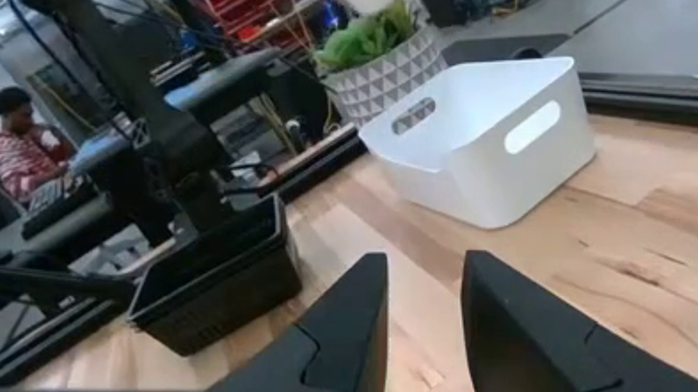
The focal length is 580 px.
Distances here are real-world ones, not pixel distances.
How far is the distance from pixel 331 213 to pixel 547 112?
0.296m

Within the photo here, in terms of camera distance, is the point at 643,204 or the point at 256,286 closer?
the point at 643,204

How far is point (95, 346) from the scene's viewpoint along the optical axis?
2.438 feet

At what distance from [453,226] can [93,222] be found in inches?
38.27

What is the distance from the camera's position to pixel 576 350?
0.068m

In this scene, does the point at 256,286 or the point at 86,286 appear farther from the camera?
the point at 86,286

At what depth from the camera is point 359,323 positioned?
2.91 inches

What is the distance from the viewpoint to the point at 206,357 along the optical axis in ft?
1.844

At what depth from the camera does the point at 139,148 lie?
0.692 m

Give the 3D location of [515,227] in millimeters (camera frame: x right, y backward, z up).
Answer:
(130, -445, -25)

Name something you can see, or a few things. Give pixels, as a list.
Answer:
- person (20, 142)

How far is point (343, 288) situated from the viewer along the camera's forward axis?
0.087m

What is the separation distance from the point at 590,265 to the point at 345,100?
0.432 meters

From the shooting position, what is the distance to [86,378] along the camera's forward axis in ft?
2.189

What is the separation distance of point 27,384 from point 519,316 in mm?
838

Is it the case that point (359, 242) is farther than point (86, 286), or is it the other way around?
point (86, 286)

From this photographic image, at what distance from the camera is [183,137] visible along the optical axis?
0.701m

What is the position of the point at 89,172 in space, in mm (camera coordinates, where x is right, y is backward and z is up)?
(-545, -1230, 49)
